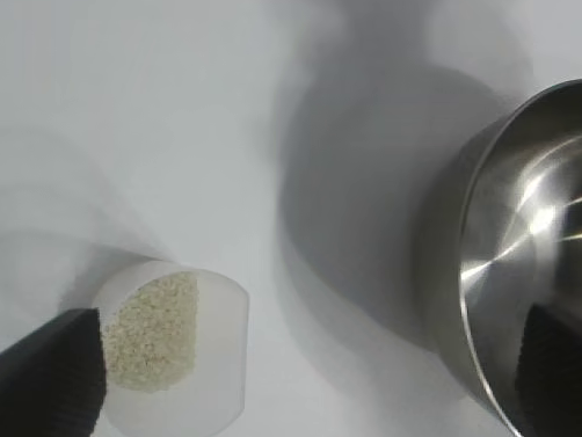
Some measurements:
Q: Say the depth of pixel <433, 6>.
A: 37 centimetres
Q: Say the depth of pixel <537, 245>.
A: 39 centimetres
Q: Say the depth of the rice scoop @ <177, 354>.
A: 31 centimetres
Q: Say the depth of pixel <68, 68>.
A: 30 centimetres
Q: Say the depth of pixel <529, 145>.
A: 35 centimetres
